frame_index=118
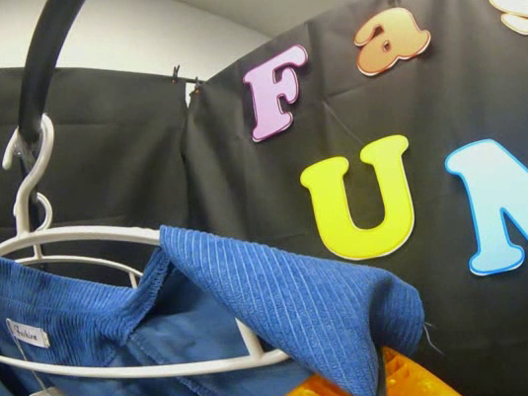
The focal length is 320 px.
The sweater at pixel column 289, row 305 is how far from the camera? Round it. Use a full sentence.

The sweater at pixel column 289, row 305 sits 12 centimeters from the camera.

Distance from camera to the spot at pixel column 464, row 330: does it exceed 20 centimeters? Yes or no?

yes

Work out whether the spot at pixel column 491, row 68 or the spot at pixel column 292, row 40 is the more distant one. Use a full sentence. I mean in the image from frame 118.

Between the spot at pixel column 292, row 40 and the spot at pixel column 491, row 68, the one that lies farther from the camera is the spot at pixel column 292, row 40.

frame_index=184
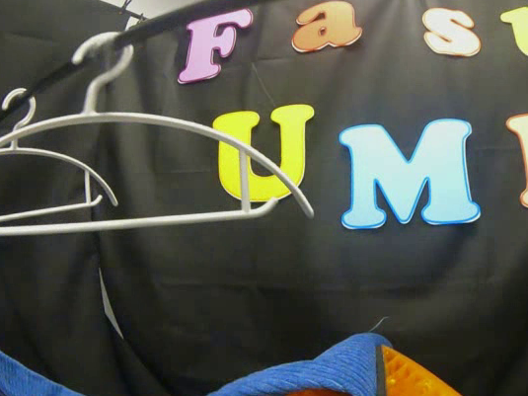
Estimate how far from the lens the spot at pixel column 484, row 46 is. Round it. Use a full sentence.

Along the camera's viewing axis, the spot at pixel column 484, row 46 is 66 centimeters out.

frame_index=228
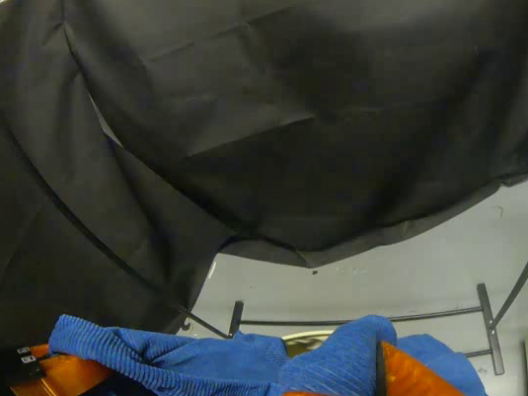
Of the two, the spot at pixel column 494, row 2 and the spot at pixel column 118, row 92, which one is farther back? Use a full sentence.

When the spot at pixel column 494, row 2 and the spot at pixel column 118, row 92 are compared by camera distance, the farther is the spot at pixel column 118, row 92.

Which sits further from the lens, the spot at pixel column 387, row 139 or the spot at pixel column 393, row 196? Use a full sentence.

For the spot at pixel column 393, row 196 versus the spot at pixel column 387, row 139, the deeper object is the spot at pixel column 393, row 196.

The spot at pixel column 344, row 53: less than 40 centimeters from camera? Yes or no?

no

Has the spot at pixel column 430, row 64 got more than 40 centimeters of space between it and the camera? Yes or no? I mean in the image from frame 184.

yes

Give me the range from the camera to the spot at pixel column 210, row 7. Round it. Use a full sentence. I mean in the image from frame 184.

The photo places the spot at pixel column 210, row 7 at a depth of 105 centimeters.

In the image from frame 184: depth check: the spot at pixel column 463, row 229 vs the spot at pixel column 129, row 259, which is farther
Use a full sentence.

Between the spot at pixel column 463, row 229 and the spot at pixel column 129, row 259, the object deeper in the scene is the spot at pixel column 129, row 259.

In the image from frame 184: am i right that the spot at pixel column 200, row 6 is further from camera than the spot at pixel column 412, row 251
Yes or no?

yes

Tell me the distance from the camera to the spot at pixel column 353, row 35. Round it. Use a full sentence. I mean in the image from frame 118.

In camera coordinates, the spot at pixel column 353, row 35 has a depth of 82 centimeters.

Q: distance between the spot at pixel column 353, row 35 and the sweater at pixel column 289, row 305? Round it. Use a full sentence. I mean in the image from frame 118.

The distance of the spot at pixel column 353, row 35 from the sweater at pixel column 289, row 305 is about 95 centimeters.

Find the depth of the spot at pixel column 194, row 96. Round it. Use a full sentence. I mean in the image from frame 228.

The spot at pixel column 194, row 96 lies at roughly 90 centimeters from the camera.

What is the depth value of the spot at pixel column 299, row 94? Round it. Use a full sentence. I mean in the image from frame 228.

The estimated depth of the spot at pixel column 299, row 94 from the camera is 85 centimeters.

